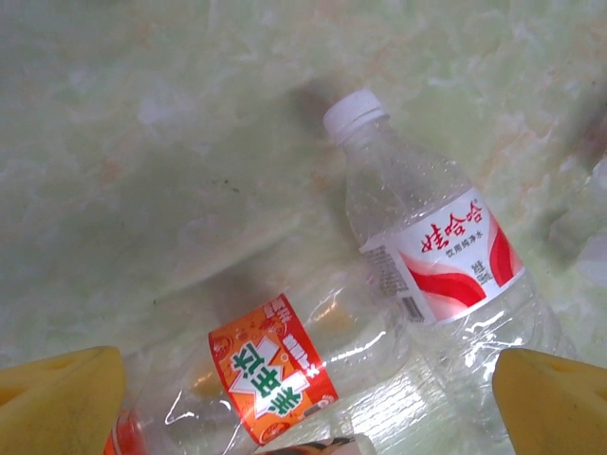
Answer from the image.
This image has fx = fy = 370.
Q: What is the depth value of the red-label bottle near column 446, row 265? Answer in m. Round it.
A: approx. 0.17m
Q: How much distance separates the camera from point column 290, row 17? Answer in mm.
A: approx. 240mm
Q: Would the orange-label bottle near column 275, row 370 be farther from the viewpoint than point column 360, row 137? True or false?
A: false
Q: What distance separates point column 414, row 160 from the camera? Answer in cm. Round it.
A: approx. 19cm
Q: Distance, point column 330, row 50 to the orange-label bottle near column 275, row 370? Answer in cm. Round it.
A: approx. 20cm
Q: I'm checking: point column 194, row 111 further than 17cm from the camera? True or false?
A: true
